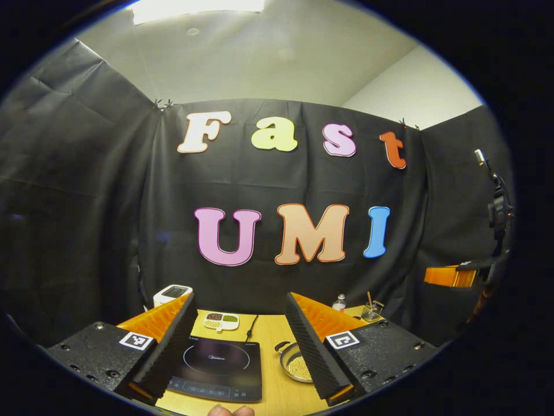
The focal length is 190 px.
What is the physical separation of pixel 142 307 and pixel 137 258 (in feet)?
1.037

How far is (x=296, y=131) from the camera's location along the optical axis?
91.3 centimetres

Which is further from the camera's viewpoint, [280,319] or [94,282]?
[280,319]

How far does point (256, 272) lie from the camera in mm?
785

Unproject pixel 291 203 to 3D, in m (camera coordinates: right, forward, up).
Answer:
(0.067, 0.833, 0.025)

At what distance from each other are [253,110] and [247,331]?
49.51 inches

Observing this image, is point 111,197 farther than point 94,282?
Yes

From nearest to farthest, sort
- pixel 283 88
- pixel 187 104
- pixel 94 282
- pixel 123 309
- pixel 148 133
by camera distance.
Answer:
pixel 94 282
pixel 123 309
pixel 148 133
pixel 187 104
pixel 283 88

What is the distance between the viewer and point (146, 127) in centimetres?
74.3

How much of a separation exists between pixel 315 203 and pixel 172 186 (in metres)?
0.700

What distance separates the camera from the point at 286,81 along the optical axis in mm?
1792

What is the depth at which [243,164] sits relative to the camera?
853 millimetres

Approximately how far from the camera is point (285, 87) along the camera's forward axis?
6.253 feet

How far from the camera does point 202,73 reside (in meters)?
1.501

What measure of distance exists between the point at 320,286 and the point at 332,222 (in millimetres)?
350

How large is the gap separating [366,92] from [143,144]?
238.9 cm

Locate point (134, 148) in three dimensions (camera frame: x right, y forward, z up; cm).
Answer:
(-68.6, 66.9, 35.1)

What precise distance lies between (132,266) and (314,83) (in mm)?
2724

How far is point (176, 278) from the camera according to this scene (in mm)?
740

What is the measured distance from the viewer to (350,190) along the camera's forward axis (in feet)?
2.842

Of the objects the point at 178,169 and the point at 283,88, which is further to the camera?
the point at 283,88

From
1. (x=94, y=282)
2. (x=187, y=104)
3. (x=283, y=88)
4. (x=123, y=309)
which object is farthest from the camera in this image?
(x=283, y=88)

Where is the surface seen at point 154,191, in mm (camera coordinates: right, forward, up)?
(-610, 777, 99)
